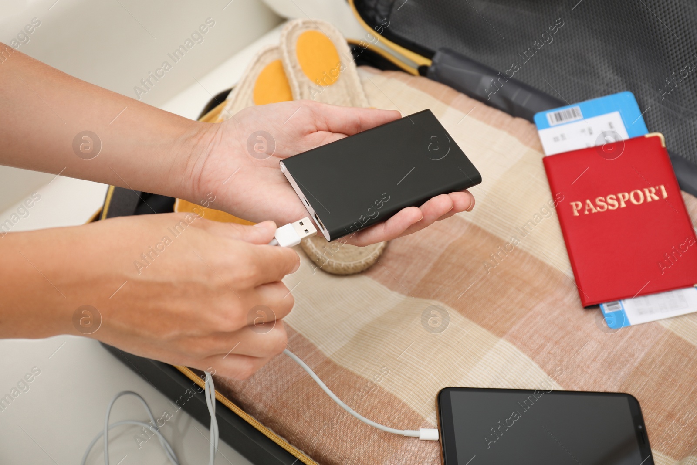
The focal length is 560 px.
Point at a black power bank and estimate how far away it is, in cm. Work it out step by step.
Pixel: (378, 174)
Endpoints: (298, 195), (462, 151)
Apparent span = sqrt((462 - 298)^2 + (195 - 151)^2) = 170 px
Real span: about 10.7 cm
Distance = focal length * real span / apparent span = 560 * 10.7 / 170 = 35.2 cm
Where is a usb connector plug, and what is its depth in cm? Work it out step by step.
Pixel: (293, 233)
Endpoints: (268, 243), (313, 225)
Apparent span = sqrt((313 - 268)^2 + (243 - 225)^2) = 48 px
Real span: about 2.8 cm
Distance = focal length * real span / apparent span = 560 * 2.8 / 48 = 32.7 cm
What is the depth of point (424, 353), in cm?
35.8
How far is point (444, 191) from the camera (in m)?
0.355
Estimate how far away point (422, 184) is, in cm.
35.3
